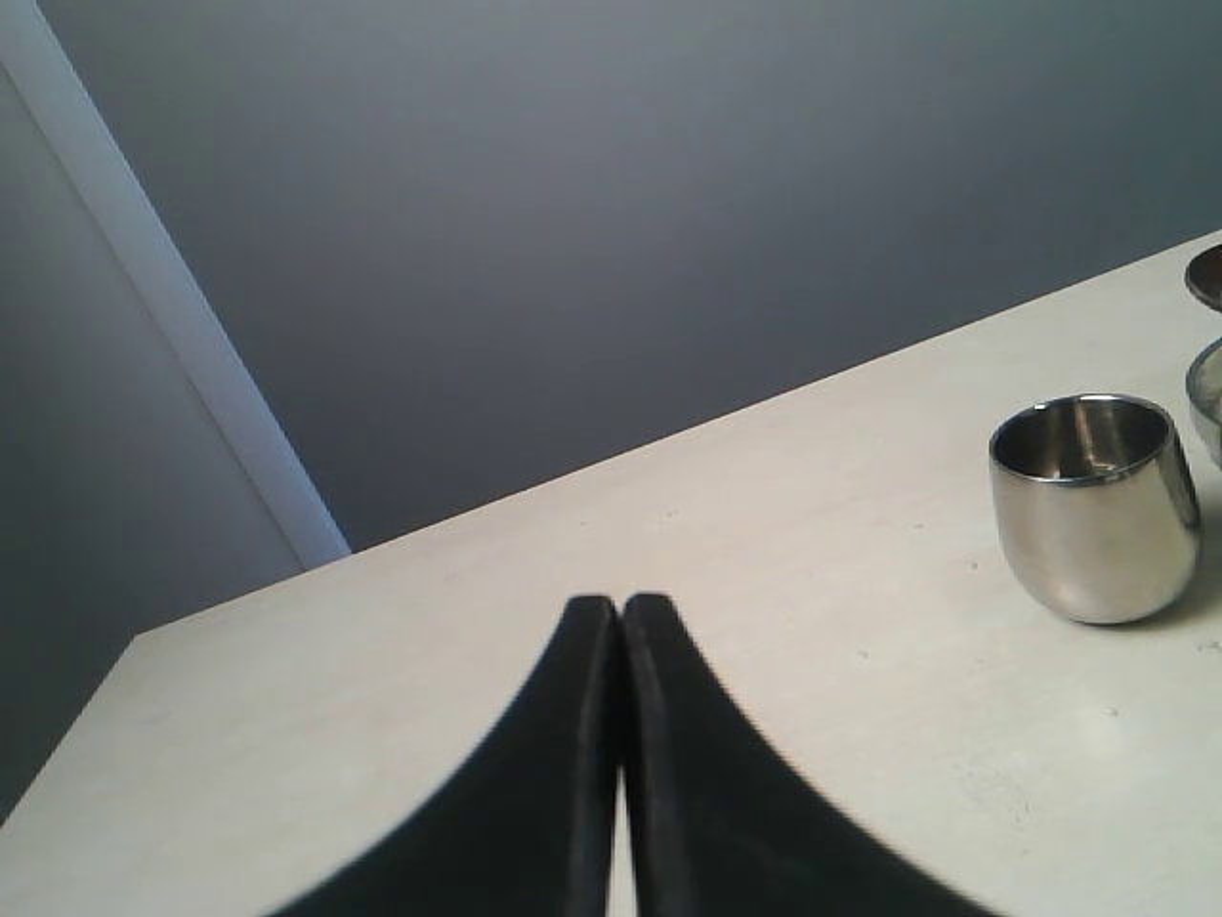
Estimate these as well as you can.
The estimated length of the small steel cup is 4.1 in.
